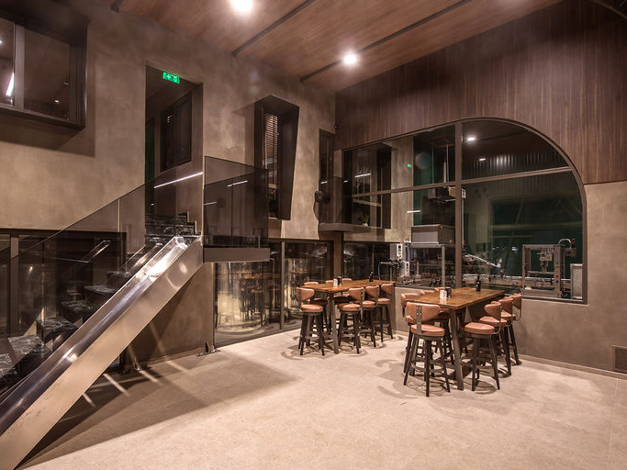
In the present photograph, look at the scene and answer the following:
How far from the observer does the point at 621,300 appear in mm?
5100

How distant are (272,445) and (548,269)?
5.17 m

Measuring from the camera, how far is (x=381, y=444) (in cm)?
305

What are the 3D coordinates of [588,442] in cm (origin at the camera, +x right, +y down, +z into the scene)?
(232, 177, 325)

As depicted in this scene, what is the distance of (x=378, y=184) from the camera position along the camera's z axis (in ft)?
26.9

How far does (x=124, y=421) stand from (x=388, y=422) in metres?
2.49

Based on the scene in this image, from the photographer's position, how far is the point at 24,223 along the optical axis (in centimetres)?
384

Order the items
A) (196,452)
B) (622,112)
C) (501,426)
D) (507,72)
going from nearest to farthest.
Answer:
1. (196,452)
2. (501,426)
3. (622,112)
4. (507,72)

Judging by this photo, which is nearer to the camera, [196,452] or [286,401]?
[196,452]

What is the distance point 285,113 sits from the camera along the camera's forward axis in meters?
7.35

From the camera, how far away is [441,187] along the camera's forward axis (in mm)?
6952

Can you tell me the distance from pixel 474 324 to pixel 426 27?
185 inches

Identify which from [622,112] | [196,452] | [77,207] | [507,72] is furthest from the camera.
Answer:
[507,72]

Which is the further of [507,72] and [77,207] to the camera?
[507,72]

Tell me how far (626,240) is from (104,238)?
21.6 feet

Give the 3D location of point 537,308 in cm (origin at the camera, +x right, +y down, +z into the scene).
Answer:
(335, 112, 570)

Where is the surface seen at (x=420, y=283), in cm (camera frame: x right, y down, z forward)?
(212, 97, 737)

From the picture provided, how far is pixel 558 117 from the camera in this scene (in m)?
5.60

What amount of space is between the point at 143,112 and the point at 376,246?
5.81 meters

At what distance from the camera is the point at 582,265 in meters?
5.44

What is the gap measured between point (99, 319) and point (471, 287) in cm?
597

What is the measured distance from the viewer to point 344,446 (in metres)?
2.99
